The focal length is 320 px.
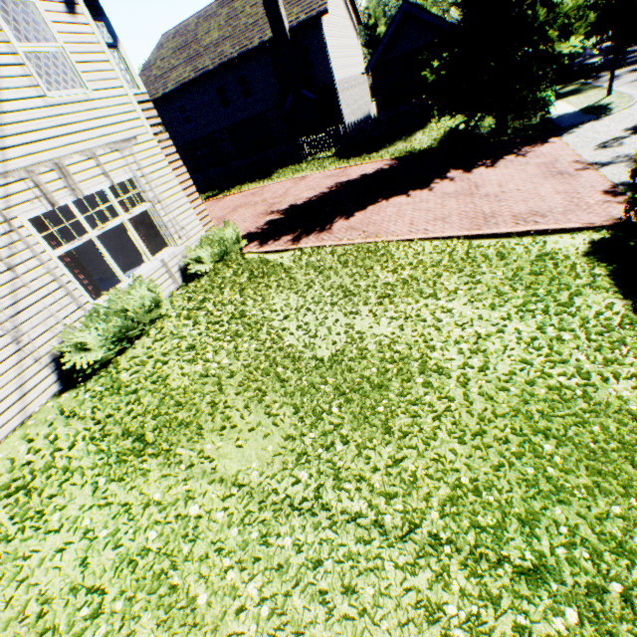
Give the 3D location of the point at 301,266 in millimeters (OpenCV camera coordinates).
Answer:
(-462, -1386, 8445)

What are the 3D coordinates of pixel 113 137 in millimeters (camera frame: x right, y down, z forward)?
(-4709, -4159, 7332)

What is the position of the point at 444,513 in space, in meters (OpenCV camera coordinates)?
(1.28, 1.99, 3.25)

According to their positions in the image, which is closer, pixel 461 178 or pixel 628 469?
pixel 628 469

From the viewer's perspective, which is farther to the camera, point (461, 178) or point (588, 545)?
point (461, 178)

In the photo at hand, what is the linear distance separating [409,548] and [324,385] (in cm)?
241

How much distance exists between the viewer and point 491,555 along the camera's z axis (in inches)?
117

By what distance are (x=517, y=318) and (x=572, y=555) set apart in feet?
11.4

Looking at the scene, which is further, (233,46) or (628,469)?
(233,46)

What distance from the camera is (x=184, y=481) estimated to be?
4078 millimetres

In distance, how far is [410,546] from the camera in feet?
10.3

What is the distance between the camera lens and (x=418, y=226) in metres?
9.24

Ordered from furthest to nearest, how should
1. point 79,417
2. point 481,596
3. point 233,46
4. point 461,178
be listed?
point 233,46
point 461,178
point 79,417
point 481,596

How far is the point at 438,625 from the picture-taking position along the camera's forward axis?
267 cm

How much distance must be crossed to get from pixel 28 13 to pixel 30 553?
9313 mm

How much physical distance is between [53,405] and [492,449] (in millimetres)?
6873

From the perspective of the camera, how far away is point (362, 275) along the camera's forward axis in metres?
7.59

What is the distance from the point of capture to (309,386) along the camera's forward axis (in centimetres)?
502

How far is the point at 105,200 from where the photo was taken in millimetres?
11445

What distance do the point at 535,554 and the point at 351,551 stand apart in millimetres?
1670

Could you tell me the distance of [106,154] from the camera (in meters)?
7.16

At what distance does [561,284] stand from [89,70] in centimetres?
1065

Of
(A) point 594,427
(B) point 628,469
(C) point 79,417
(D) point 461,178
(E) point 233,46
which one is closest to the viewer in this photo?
(B) point 628,469
